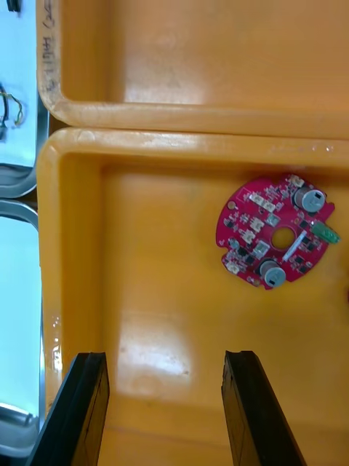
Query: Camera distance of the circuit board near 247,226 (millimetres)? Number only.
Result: 222
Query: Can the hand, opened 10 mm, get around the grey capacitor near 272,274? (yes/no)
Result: no
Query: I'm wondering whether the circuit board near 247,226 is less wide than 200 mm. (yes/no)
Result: yes
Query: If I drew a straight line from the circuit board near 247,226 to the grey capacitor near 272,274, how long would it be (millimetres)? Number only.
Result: 41
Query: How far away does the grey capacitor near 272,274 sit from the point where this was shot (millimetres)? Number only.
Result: 216
